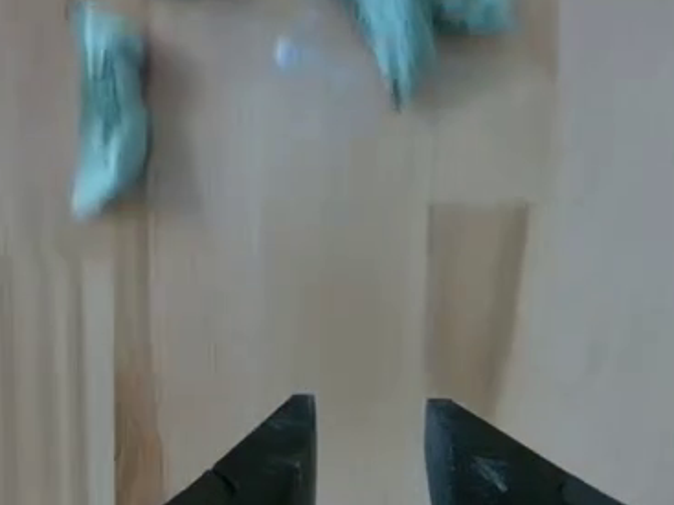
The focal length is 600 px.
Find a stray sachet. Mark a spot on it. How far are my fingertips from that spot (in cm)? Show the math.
Where the fingertips would meet: pixel (379, 430), depth ≈ 11.0 cm
Stray sachet: pixel (112, 112), depth ≈ 16.8 cm
Forward = object depth - fingertip depth = 16.8 - 11.0 = 5.8 cm
Right of the fingertips ≈ -7.0 cm
Down from the fingertips ≈ -8.0 cm
Total distance = sqrt(forward^2 + right^2 + down^2) = sqrt(5.8^2 + (-7.0)^2 + (-8.0)^2) = 12.1 cm
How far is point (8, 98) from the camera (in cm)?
17.4
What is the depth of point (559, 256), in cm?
18.1
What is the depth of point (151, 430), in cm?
18.0
